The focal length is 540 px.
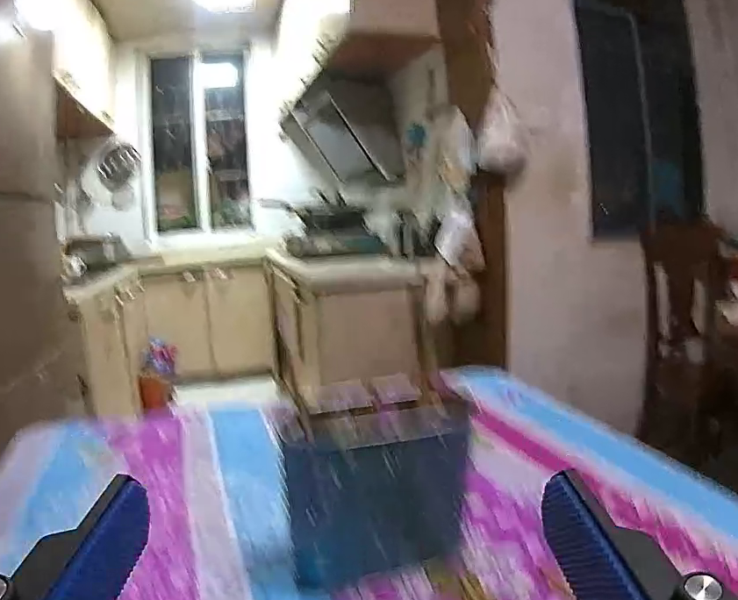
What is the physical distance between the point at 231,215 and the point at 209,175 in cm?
32.1

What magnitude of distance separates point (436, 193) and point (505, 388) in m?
1.40

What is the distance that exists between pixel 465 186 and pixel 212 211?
2.37 metres

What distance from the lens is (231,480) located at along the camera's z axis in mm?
559

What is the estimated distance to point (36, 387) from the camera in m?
0.98

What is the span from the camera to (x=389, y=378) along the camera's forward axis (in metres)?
1.95

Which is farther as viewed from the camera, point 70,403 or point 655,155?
point 655,155

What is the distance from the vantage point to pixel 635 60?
1.88 metres

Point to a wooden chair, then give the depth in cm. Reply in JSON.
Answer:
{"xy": [679, 324], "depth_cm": 188.9}

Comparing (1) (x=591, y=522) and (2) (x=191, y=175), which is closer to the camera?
(1) (x=591, y=522)

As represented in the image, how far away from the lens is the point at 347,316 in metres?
1.85

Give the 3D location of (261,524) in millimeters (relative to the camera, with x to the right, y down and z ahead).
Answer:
(-100, 211, 473)

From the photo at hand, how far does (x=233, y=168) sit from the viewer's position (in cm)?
363.1

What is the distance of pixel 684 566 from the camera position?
35.7 centimetres

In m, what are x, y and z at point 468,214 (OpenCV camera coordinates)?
(0.324, -0.280, 1.736)

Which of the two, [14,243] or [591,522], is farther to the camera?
[14,243]

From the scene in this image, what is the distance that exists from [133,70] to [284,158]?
4.096 feet

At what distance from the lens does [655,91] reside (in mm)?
1935

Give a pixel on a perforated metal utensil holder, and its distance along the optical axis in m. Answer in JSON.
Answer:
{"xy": [376, 499], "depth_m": 0.366}
